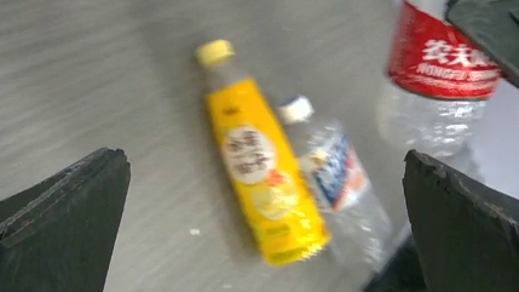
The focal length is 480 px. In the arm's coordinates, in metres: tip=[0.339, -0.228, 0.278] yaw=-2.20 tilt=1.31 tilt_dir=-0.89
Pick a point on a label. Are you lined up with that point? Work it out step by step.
Label: pixel (336, 175)
Going straight down, the gripper lands at: (7, 213)
Offset right in the image ≈ 0.280 m
Offset up in the image ≈ 0.050 m
Image right, in the arm's axes = (cos(yaw), sin(yaw)) = (cos(-2.20), sin(-2.20)) = (-0.589, -0.808)
Image up, in the arm's axes = (-sin(yaw), cos(yaw)) = (0.808, -0.589)
Move = offset right × image right + offset up × image up = 0.280 × (-0.589, -0.808) + 0.050 × (0.808, -0.589) = (-0.125, -0.256) m
Goal = tip + move = (0.339, -0.228) + (-0.125, -0.256) = (0.214, -0.484) m
Length of the move = √((-0.125)² + (-0.256)²) = 0.285 m
Lined up (within 0.02 m)? 0.285 ≥ 0.02, so no
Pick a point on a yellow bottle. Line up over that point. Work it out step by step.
Yellow bottle: pixel (286, 222)
Going straight down, the gripper lands at: (7, 213)
Offset right in the image ≈ 0.211 m
Offset up in the image ≈ 0.001 m
Image right, in the arm's axes = (cos(yaw), sin(yaw)) = (cos(-2.20), sin(-2.20)) = (-0.589, -0.808)
Image up, in the arm's axes = (-sin(yaw), cos(yaw)) = (0.808, -0.589)
Move = offset right × image right + offset up × image up = 0.211 × (-0.589, -0.808) + 0.001 × (0.808, -0.589) = (-0.123, -0.171) m
Goal = tip + move = (0.339, -0.228) + (-0.123, -0.171) = (0.216, -0.399) m
Length of the move = √((-0.123)² + (-0.171)²) = 0.211 m
Lined up before moving (within 0.02 m)? 0.211 ≥ 0.02, so no
